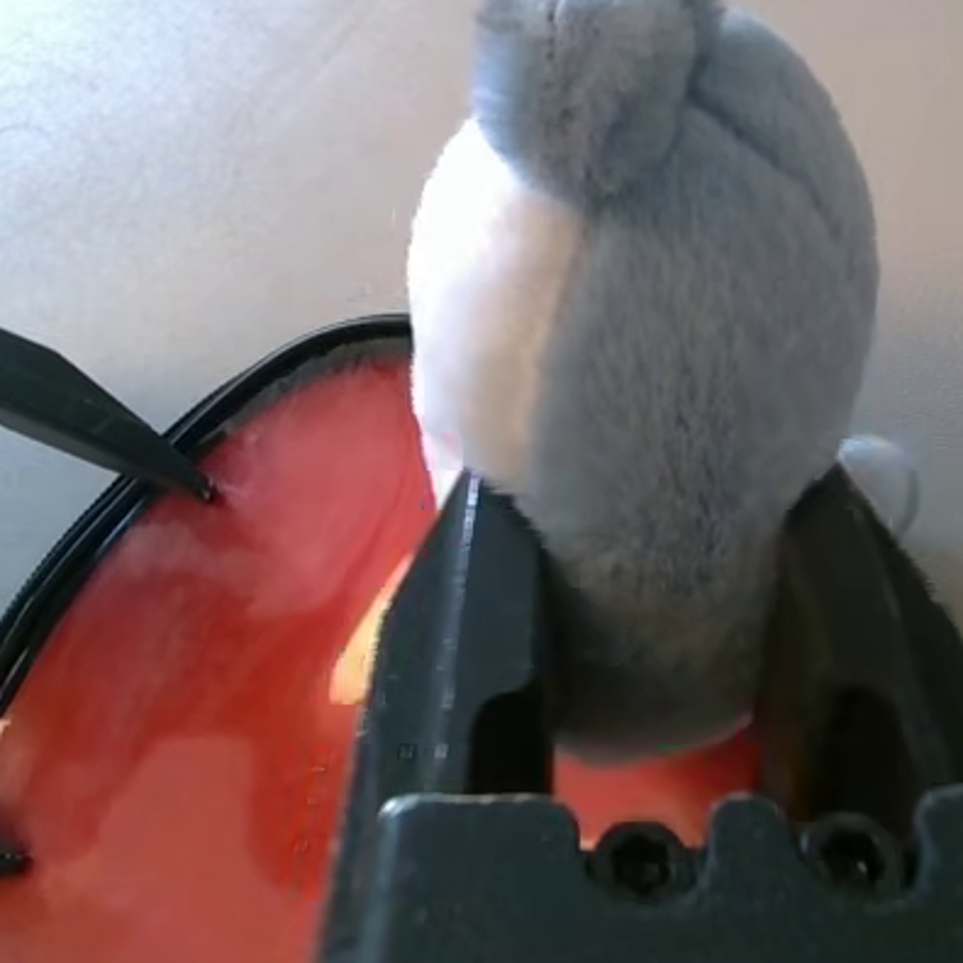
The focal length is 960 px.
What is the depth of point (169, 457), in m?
0.208
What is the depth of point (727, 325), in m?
0.093
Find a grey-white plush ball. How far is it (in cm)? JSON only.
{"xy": [654, 269], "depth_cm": 9.2}
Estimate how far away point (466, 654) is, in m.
0.082
